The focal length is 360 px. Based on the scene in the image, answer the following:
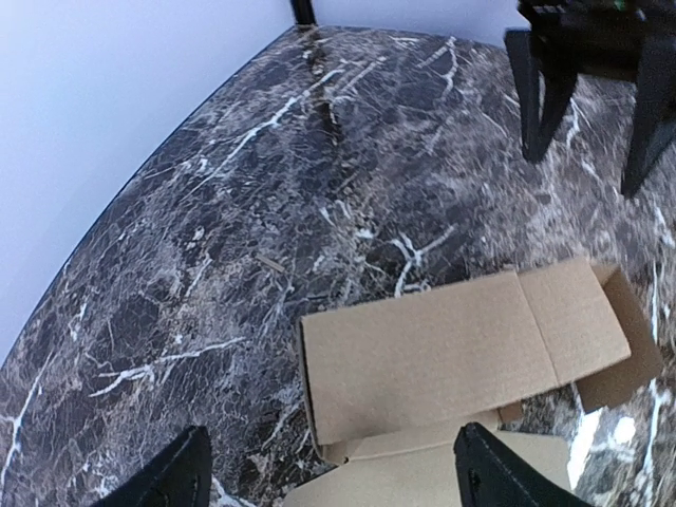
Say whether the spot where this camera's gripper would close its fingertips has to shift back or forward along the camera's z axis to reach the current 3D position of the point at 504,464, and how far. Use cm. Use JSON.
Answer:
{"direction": "back", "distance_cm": 2.7}

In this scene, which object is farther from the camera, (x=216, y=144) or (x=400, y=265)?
(x=216, y=144)

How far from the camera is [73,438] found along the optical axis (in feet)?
0.821

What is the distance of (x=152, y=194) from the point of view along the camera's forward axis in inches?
15.56

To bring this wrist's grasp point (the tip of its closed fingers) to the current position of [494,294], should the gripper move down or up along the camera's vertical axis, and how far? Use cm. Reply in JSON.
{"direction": "up", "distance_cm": 3.6}

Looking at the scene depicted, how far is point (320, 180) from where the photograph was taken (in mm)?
351

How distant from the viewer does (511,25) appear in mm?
427

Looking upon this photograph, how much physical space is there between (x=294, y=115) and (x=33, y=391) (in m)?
0.444

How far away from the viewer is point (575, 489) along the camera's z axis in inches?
6.60

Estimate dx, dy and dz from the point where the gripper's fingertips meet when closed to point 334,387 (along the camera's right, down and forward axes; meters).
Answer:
(0.000, 0.001, 0.051)

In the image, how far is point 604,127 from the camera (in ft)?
1.055

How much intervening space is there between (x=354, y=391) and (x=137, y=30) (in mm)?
500

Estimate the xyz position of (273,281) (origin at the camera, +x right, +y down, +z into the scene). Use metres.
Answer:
(-0.047, 0.022, 0.299)

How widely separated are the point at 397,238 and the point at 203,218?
7.70 inches

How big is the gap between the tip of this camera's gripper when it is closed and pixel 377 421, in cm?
4.5

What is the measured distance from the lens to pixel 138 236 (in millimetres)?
363

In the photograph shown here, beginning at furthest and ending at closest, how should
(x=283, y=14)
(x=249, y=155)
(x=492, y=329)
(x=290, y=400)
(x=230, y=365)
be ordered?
(x=283, y=14) → (x=249, y=155) → (x=230, y=365) → (x=290, y=400) → (x=492, y=329)

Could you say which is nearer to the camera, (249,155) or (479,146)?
(479,146)

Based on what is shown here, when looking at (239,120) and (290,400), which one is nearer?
(290,400)

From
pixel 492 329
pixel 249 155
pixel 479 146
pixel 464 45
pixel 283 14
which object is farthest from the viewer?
pixel 283 14

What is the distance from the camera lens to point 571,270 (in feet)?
0.487

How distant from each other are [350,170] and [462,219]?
120mm

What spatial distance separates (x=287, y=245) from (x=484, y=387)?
0.719 ft

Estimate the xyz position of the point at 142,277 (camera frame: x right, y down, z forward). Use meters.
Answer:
(-0.188, 0.022, 0.332)

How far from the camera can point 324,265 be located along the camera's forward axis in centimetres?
29.8

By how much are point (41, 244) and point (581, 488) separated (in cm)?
58.9

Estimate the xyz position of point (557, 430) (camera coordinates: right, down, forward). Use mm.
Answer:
(155, 119, 193)
